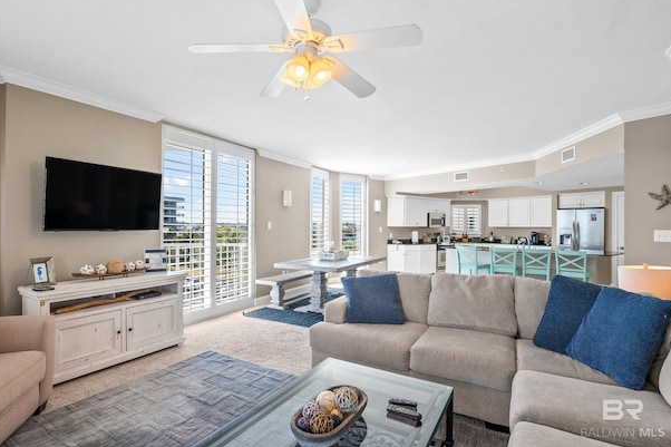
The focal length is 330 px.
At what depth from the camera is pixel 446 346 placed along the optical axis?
7.18ft

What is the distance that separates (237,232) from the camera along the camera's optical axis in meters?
4.88

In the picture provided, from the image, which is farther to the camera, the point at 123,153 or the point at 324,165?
the point at 324,165

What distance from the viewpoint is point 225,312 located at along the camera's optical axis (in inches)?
184

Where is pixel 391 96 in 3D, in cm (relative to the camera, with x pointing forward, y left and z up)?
(311, -54, 121)

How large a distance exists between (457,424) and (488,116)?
308cm

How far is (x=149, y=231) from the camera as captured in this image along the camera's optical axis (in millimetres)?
3759

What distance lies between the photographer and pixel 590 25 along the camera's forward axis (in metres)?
1.97

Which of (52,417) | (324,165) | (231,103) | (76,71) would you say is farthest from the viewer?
(324,165)

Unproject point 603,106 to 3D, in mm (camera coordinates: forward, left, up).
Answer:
(3277, -2716, 1186)

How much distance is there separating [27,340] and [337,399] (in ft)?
7.11

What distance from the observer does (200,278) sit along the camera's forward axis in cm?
431

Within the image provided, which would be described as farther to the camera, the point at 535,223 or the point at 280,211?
the point at 535,223

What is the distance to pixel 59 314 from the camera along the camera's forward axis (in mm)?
2625

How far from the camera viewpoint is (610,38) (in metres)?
2.11

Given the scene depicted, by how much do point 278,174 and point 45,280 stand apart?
3446 millimetres

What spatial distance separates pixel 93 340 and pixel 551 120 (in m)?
5.15

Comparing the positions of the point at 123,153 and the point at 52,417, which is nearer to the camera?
the point at 52,417

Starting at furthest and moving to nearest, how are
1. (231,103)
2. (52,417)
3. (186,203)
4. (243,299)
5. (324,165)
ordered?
(324,165)
(243,299)
(186,203)
(231,103)
(52,417)

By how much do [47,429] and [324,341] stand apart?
182 cm

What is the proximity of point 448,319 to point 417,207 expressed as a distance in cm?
594

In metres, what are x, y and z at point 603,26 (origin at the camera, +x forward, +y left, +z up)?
(1.98, -1.64, 1.21)

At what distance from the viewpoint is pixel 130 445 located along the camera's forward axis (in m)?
1.91
